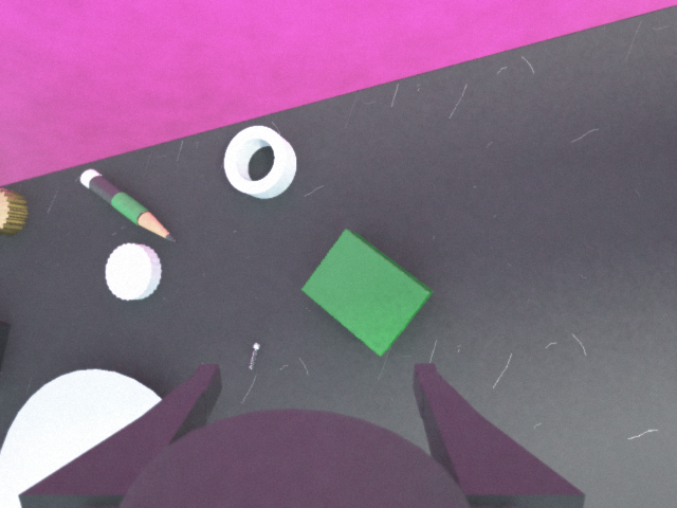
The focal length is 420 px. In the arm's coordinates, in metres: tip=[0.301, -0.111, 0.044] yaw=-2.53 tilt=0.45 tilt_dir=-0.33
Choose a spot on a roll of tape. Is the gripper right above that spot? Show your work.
Roll of tape: at (242, 158)
Where the gripper would land: (374, 338)
Gap right in the image: about -0.104 m
Gap up in the image: about 0.129 m
Image right, in the arm's axes = (cos(yaw), sin(yaw)) = (cos(-2.53), sin(-2.53)) = (-0.819, -0.574)
Image up, in the arm's axes = (-sin(yaw), cos(yaw)) = (0.574, -0.819)
Move = gap right * image right + gap up * image up = -0.104 * (-0.819, -0.574) + 0.129 * (0.574, -0.819) = (0.159, -0.046) m
New position = tip + move = (0.301, -0.111) + (0.159, -0.046) = (0.460, -0.157) m
Distance to move = sqrt(0.159^2 + (-0.046)^2) = 0.166 m
Lined up (within 0.02 m)? 0.166 >= 0.02, so no
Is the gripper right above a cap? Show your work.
Cap: at (133, 271)
Where the gripper would land: (374, 338)
Gap right in the image: about -0.200 m
Gap up in the image: about 0.045 m
Image right, in the arm's axes = (cos(yaw), sin(yaw)) = (cos(-2.53), sin(-2.53)) = (-0.819, -0.574)
Image up, in the arm's axes = (-sin(yaw), cos(yaw)) = (0.574, -0.819)
Move = gap right * image right + gap up * image up = -0.200 * (-0.819, -0.574) + 0.045 * (0.574, -0.819) = (0.190, 0.078) m
New position = tip + move = (0.301, -0.111) + (0.190, 0.078) = (0.491, -0.033) m
Distance to move = sqrt(0.190^2 + 0.078^2) = 0.205 m
Lined up (within 0.02 m)? 0.205 >= 0.02, so no
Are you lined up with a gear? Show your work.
Gear: at (12, 212)
Where the gripper would land: (374, 338)
Gap right in the image: about -0.334 m
Gap up in the image: about 0.100 m
Image right, in the arm's axes = (cos(yaw), sin(yaw)) = (cos(-2.53), sin(-2.53)) = (-0.819, -0.574)
Image up, in the arm's axes = (-sin(yaw), cos(yaw)) = (0.574, -0.819)
Move = gap right * image right + gap up * image up = -0.334 * (-0.819, -0.574) + 0.100 * (0.574, -0.819) = (0.331, 0.110) m
New position = tip + move = (0.301, -0.111) + (0.331, 0.110) = (0.632, -0.001) m
Distance to move = sqrt(0.331^2 + 0.110^2) = 0.349 m
Lined up (within 0.02 m)? 0.349 >= 0.02, so no
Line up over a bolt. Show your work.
Bolt: at (254, 355)
Where the gripper would land: (374, 338)
Gap right in the image: about -0.097 m
Gap up in the image: about -0.019 m
Image right, in the arm's axes = (cos(yaw), sin(yaw)) = (cos(-2.53), sin(-2.53)) = (-0.819, -0.574)
Image up, in the arm's axes = (-sin(yaw), cos(yaw)) = (0.574, -0.819)
Move = gap right * image right + gap up * image up = -0.097 * (-0.819, -0.574) + (-0.019) * (0.574, -0.819) = (0.069, 0.071) m
New position = tip + move = (0.301, -0.111) + (0.069, 0.071) = (0.370, -0.040) m
Distance to move = sqrt(0.069^2 + 0.071^2) = 0.099 m
Lined up before the move (within 0.02 m)? 0.099 >= 0.02, so no
